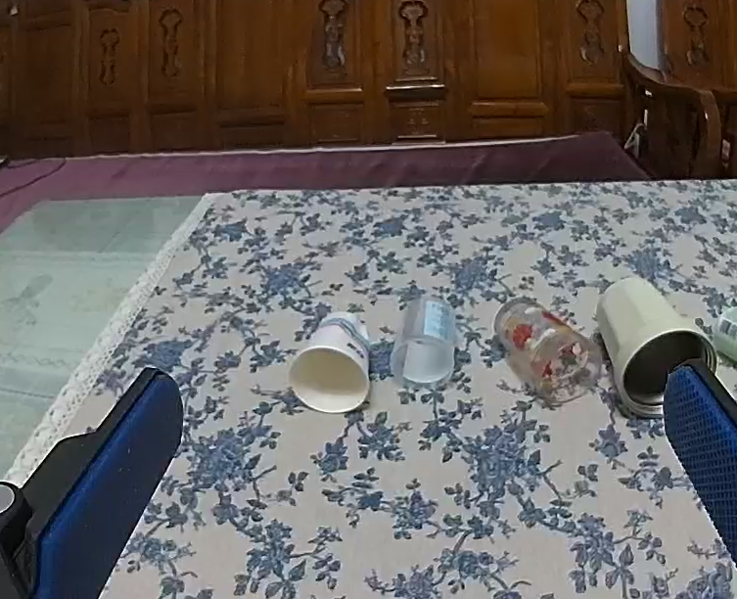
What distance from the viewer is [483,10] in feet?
4.779

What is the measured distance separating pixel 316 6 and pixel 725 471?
1.655m

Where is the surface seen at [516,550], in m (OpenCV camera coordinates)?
(0.101, 0.184, 0.399)

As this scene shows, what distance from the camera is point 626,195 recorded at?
910mm

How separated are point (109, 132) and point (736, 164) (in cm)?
170.6

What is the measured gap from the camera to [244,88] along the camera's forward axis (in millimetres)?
1594

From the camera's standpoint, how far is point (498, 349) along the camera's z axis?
23.82 inches

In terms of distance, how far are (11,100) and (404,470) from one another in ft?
6.217

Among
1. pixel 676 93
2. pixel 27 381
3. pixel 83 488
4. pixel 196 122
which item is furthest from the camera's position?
pixel 196 122

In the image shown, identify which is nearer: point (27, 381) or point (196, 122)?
point (27, 381)

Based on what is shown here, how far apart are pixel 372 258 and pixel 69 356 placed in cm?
40.5

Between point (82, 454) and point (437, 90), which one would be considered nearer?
point (82, 454)

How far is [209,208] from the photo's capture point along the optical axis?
37.49 inches

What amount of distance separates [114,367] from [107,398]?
0.163ft

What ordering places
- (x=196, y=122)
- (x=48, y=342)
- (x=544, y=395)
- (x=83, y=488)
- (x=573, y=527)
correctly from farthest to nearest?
(x=196, y=122)
(x=48, y=342)
(x=544, y=395)
(x=573, y=527)
(x=83, y=488)

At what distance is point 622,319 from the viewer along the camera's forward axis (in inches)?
20.14

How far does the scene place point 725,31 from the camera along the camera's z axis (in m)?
1.374

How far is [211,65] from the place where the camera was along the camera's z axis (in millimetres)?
1586

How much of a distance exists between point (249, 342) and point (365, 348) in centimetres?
15.7

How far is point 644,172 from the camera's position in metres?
1.265

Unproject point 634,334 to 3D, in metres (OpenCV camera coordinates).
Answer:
(0.225, 0.035, 0.478)

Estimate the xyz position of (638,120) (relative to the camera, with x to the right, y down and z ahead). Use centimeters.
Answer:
(70.2, -45.1, 139.9)

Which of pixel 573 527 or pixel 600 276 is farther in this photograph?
pixel 600 276
